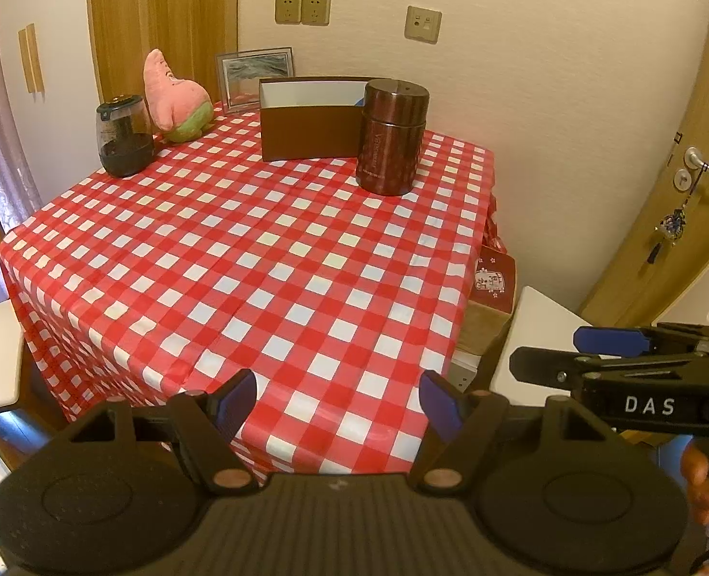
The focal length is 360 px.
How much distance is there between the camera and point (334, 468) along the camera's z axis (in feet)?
0.972

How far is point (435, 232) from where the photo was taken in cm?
56.9

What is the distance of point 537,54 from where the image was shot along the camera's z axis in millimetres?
641

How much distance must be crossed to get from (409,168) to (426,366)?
1.233ft

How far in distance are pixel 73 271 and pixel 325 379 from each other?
0.422m

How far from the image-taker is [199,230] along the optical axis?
519 mm

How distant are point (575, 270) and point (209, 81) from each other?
1253mm

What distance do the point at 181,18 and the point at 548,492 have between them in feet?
3.443

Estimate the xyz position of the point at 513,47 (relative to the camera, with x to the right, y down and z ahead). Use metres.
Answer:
(0.389, -0.574, 0.657)

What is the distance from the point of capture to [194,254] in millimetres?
480

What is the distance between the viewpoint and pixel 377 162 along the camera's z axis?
592 mm

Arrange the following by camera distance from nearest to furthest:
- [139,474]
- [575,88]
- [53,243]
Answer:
1. [139,474]
2. [53,243]
3. [575,88]

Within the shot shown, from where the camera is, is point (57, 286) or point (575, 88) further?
point (575, 88)

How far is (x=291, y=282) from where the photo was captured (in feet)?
1.513

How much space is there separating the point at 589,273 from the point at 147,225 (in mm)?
1178

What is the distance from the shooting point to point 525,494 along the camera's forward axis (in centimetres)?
5.0

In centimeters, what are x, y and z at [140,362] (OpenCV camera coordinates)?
(-24.0, 8.5, 34.8)

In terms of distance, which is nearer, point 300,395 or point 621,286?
point 300,395

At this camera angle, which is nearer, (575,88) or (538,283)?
(575,88)

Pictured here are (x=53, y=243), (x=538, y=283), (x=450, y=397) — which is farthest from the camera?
(x=538, y=283)

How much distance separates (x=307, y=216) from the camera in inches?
22.23

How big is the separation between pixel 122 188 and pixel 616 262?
49.79 inches

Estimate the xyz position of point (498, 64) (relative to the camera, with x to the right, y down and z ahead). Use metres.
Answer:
(0.358, -0.544, 0.703)
